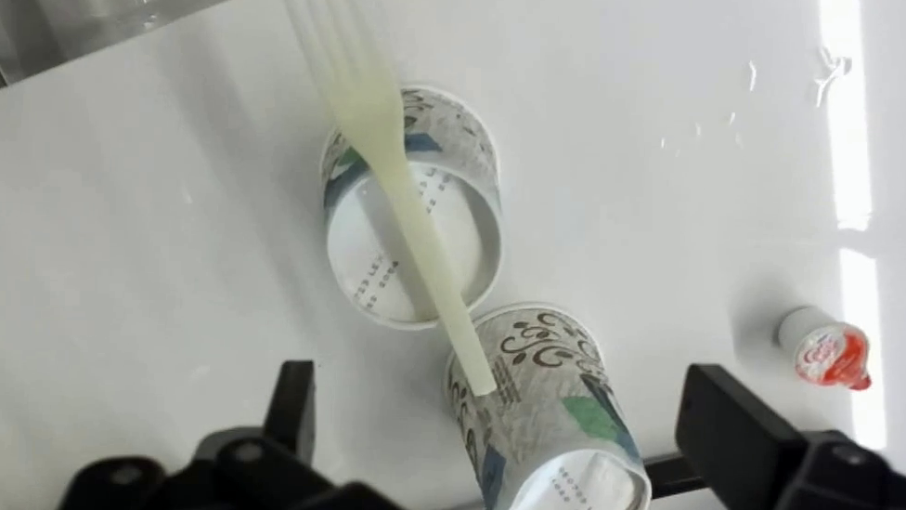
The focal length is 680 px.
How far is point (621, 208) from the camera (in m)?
0.336
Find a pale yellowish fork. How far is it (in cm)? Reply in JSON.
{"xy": [408, 197], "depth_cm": 22.1}
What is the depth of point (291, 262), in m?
0.354
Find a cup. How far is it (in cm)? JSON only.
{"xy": [450, 224], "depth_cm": 22.8}
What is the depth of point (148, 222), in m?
0.349
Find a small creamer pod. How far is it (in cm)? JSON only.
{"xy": [826, 345], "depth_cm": 32.9}
